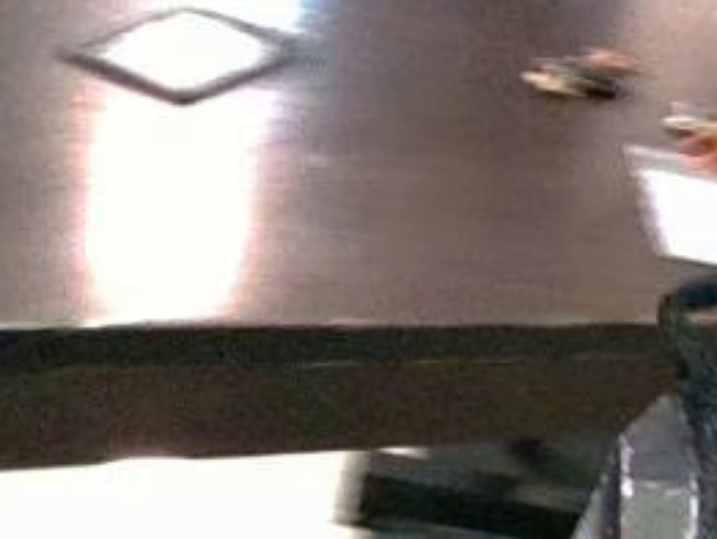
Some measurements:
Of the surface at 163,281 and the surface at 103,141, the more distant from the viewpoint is the surface at 103,141.
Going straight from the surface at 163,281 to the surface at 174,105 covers 0.13 meters.
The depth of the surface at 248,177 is 0.47 meters.
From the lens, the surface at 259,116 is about 0.52 meters away.
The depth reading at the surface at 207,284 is 0.40 meters.
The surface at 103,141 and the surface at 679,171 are 0.28 meters apart.
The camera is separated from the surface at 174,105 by 0.51 meters.
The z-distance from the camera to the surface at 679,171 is 0.57 meters.
